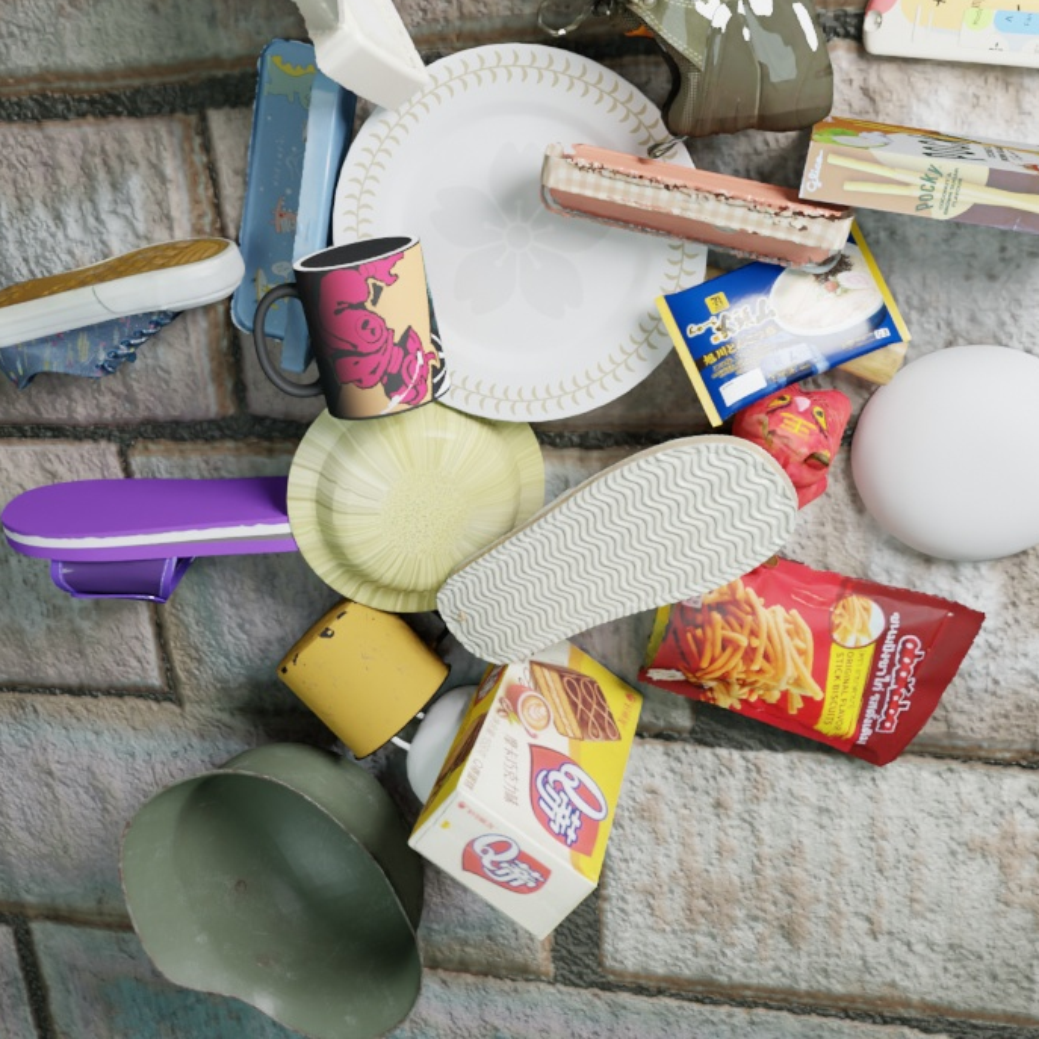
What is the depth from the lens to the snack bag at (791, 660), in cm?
97.7
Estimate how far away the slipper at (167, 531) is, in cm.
105.2
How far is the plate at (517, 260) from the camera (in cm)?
89.2
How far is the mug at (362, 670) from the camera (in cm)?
104.9
